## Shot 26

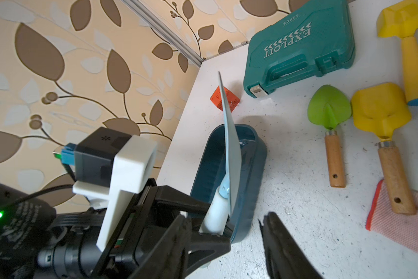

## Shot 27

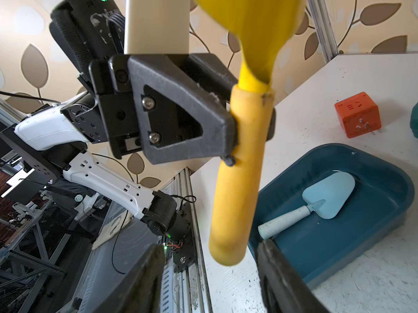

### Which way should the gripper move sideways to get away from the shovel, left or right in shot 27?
Left.

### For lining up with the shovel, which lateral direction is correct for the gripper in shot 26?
Right.

